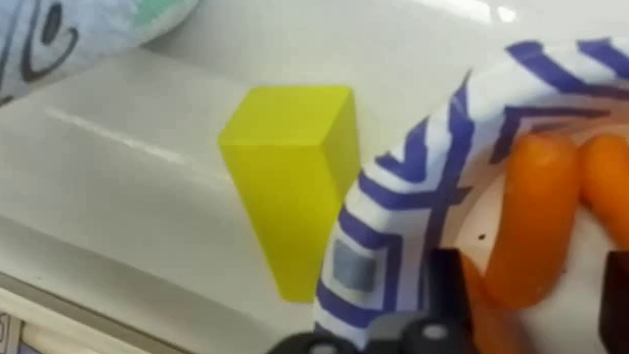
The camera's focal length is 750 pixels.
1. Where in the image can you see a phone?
This image doesn't seem to have a phone in it.
2. What's the camera depth reading for the yellow block? Answer in a sentence.
The z-distance from the camera to the yellow block is 19 centimeters.
